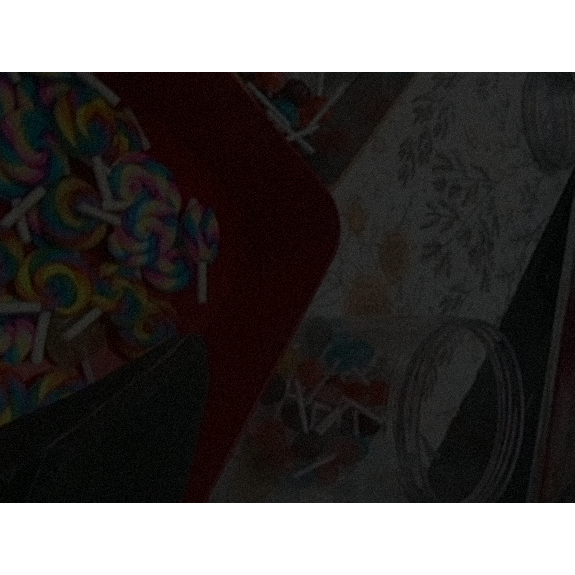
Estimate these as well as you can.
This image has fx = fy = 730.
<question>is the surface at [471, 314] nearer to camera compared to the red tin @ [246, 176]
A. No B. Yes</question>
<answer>A.</answer>
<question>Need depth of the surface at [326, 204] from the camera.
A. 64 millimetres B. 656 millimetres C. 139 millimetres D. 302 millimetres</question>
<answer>D.</answer>
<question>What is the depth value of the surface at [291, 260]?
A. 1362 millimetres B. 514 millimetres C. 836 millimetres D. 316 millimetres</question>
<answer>D.</answer>
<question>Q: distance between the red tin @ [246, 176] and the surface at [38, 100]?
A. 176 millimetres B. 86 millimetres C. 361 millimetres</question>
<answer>B.</answer>
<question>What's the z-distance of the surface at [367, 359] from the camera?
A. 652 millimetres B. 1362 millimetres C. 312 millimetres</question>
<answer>C.</answer>
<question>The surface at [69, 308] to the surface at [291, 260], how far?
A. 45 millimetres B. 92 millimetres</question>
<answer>B.</answer>
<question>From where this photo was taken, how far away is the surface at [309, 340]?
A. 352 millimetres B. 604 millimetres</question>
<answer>A.</answer>
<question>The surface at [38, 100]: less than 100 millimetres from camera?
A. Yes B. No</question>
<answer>B.</answer>
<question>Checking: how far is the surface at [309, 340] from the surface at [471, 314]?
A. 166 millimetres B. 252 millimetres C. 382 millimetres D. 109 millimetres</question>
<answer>A.</answer>
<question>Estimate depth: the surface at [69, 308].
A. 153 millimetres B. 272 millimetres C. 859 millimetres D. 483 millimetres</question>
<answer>B.</answer>
